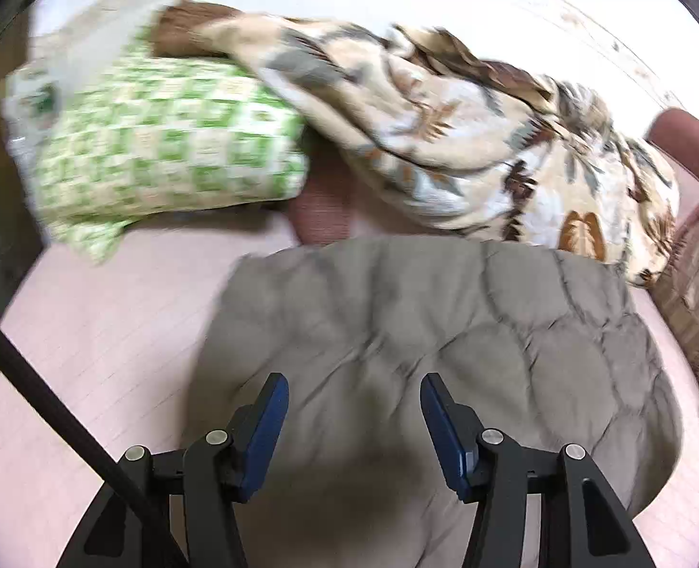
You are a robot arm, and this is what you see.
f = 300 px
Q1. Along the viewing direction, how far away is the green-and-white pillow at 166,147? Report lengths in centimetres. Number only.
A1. 26.3

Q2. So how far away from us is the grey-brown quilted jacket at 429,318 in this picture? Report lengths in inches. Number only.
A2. 7.5

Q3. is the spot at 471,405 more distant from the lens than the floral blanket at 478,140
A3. no

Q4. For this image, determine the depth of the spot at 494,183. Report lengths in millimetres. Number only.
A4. 353

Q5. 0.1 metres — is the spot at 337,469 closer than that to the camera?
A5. no

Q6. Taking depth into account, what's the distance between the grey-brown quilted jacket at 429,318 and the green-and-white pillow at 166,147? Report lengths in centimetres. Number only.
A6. 32.7

